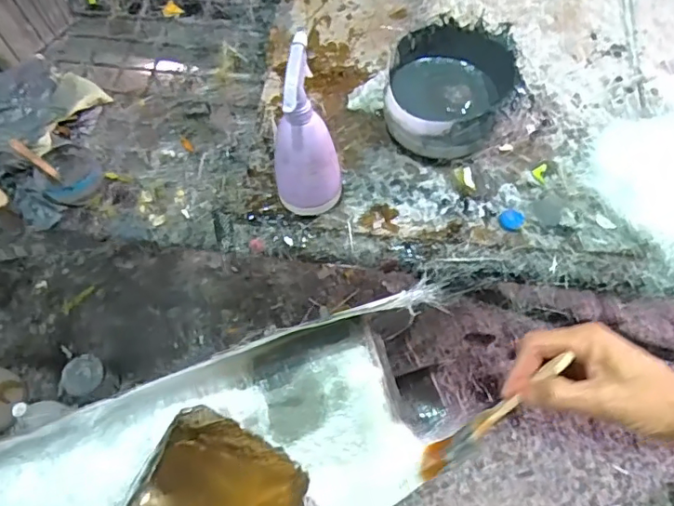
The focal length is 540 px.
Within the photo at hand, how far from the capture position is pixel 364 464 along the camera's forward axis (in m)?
0.47

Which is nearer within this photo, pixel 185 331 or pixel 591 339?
pixel 591 339

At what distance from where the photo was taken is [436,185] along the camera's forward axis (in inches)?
29.31

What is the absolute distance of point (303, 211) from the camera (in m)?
0.72

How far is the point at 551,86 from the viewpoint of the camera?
2.656 feet

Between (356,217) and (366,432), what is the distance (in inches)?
12.74

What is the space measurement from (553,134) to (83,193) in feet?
2.15

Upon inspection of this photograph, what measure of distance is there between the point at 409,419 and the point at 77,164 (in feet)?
2.64

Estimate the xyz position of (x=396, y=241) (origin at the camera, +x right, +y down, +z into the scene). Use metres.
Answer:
(0.079, -0.015, 0.718)

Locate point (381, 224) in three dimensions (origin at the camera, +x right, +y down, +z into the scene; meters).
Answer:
(0.059, -0.038, 0.722)

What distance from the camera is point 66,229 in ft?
2.44

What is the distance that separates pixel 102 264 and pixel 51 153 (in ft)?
2.69

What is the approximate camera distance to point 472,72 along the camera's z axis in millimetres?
774

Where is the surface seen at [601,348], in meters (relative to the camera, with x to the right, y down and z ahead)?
(0.182, 0.065, 0.372)

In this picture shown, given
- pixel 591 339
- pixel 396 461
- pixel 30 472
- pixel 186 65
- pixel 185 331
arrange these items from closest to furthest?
pixel 591 339
pixel 396 461
pixel 30 472
pixel 186 65
pixel 185 331

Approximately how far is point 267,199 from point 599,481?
1054 millimetres

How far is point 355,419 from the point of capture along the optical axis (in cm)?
47.8

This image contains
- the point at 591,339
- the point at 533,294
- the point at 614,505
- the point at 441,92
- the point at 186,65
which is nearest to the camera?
the point at 591,339

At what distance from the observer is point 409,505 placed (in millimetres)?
1202

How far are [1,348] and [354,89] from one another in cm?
120.8

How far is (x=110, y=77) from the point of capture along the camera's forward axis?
860 mm

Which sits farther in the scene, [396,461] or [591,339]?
[396,461]

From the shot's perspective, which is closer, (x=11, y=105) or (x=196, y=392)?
(x=196, y=392)
